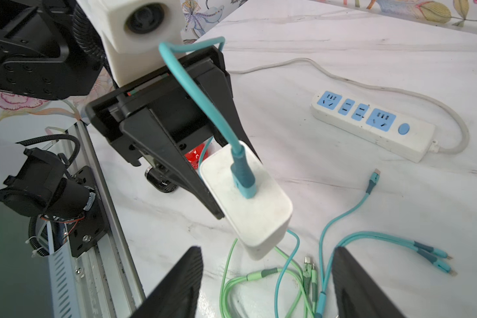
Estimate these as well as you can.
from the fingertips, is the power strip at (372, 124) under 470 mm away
yes

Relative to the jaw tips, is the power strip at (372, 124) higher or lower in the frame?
higher

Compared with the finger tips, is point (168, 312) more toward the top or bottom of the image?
bottom

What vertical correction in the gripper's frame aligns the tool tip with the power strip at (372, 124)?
48 mm down

